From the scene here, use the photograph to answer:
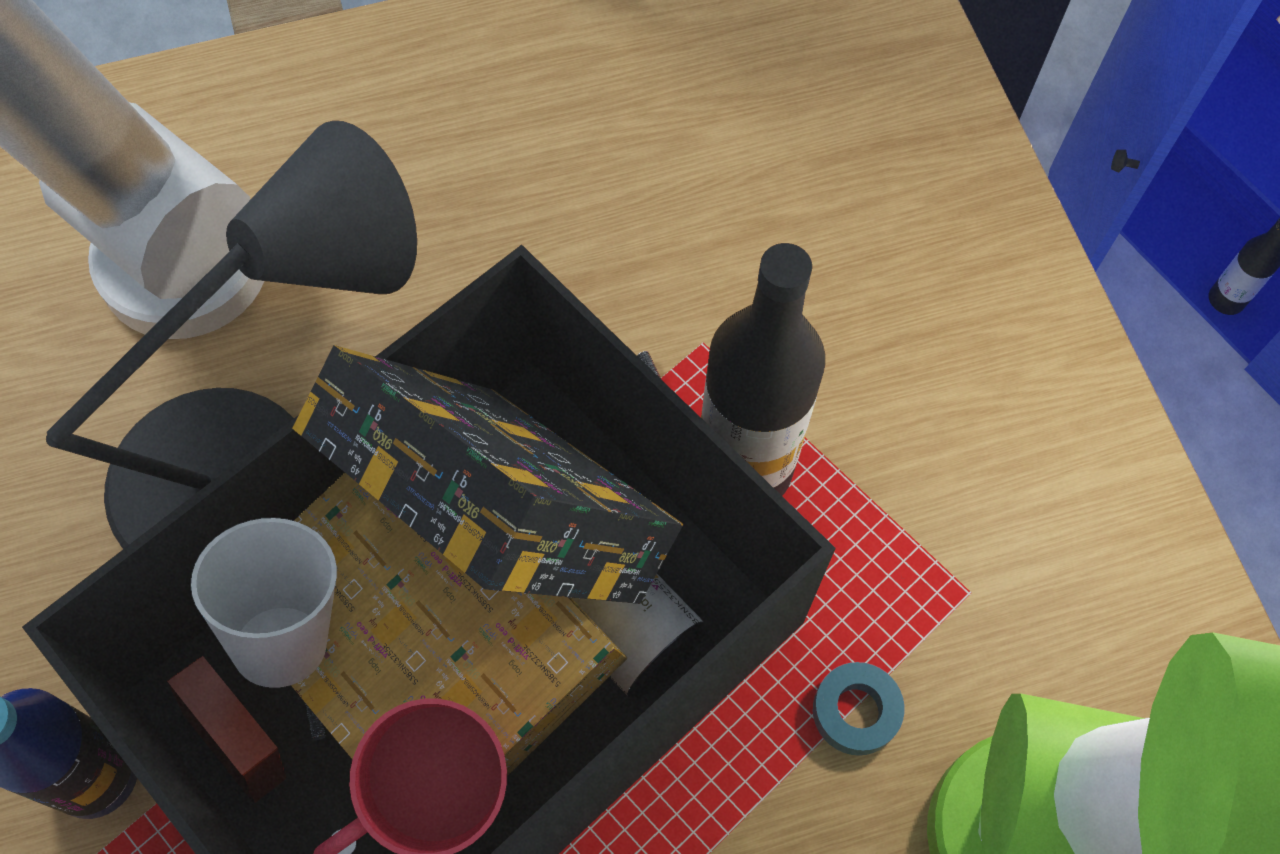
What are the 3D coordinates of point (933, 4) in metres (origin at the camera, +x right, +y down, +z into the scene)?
(0.268, -0.386, 1.250)

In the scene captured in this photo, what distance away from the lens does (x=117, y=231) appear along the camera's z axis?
989mm

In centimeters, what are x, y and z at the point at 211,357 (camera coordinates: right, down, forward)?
(-34.3, -5.6, 109.6)

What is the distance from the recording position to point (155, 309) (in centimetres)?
107.3

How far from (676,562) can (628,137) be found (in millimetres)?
389

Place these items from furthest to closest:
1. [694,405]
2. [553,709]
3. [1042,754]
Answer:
1. [694,405]
2. [553,709]
3. [1042,754]

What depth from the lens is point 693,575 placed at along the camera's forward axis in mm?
1022

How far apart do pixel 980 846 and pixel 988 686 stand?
124mm

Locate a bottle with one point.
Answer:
(767, 369)

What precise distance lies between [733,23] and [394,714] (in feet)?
2.41

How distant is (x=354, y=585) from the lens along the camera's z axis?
91.1cm

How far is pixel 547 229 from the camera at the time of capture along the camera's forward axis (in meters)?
1.15

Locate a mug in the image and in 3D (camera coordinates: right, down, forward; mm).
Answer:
[424, 780], at (-134, 220, 853)

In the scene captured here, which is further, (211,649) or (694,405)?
(694,405)

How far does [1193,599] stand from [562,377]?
50.3cm

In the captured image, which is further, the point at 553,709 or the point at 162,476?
the point at 162,476

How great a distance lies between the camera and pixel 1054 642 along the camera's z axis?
39.64 inches

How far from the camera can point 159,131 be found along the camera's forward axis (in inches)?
40.30

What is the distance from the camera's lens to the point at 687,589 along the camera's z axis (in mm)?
1017
